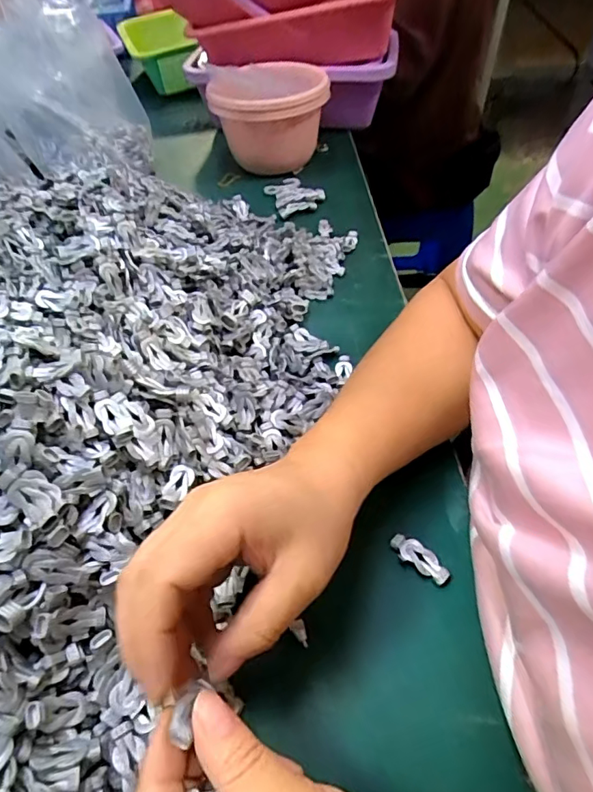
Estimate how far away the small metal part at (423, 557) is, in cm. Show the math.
Opposite edges: (391, 539), (450, 578)
Actual span ≈ 4.2 cm
Apparent span = sqrt((450 - 391)^2 + (578 - 539)^2) = 71 px
Focal length ≈ 500 px
Distance = focal length * actual span / apparent span = 500 * 4.2 / 71 = 29.6 cm
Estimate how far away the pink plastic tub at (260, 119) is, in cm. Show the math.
Opposite edges: (205, 94), (330, 94)
Actual span ≈ 15.4 cm
Apparent span = 330 - 205 = 125 px
Distance = focal length * actual span / apparent span = 500 * 15.4 / 125 = 61.6 cm
